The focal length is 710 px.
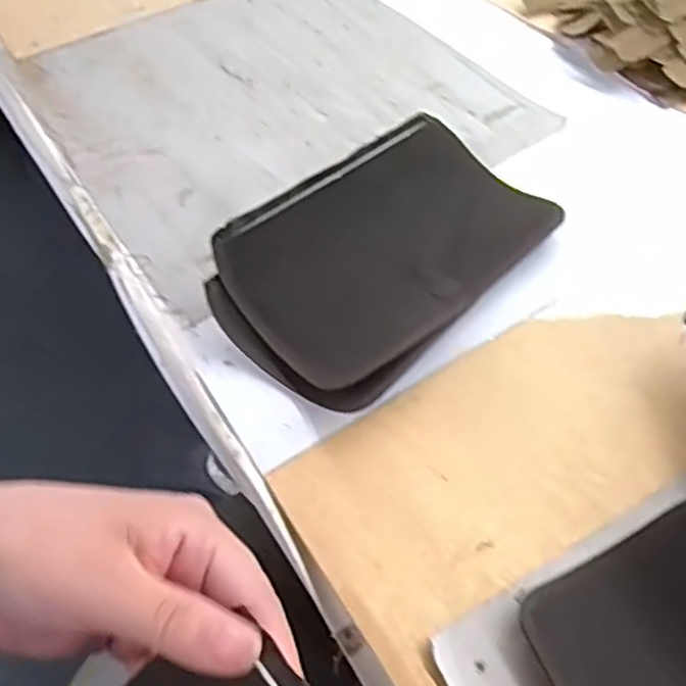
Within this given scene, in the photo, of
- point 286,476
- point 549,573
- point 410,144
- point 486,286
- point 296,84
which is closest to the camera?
point 549,573

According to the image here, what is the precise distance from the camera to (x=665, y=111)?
1.957 ft

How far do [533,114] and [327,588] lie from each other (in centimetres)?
43.2

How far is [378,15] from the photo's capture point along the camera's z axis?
73.9cm

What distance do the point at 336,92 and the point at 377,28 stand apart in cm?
11.9

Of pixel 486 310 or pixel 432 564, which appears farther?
pixel 486 310

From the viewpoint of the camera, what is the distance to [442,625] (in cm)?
37.6

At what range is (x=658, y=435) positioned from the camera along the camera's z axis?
17.39 inches

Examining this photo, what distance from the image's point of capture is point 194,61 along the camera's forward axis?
67.7 cm

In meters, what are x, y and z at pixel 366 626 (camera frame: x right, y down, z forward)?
(0.013, 0.150, 0.377)

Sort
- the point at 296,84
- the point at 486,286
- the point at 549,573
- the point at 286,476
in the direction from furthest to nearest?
the point at 296,84 > the point at 486,286 > the point at 286,476 > the point at 549,573

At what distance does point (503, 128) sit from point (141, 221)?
12.26 inches

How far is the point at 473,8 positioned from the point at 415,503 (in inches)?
21.22

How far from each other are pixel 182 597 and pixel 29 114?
586 millimetres

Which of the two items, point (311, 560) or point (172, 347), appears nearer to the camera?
point (311, 560)

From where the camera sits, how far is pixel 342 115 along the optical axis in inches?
25.02

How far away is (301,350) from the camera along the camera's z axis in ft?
1.465

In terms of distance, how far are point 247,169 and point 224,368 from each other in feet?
0.662

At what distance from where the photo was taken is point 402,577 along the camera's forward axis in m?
0.391

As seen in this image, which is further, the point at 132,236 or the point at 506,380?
the point at 132,236

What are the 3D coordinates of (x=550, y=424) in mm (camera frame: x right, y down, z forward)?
(131, 51, 450)

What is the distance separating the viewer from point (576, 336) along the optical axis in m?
0.476

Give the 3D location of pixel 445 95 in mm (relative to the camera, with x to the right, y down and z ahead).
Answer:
(92, -221, 635)
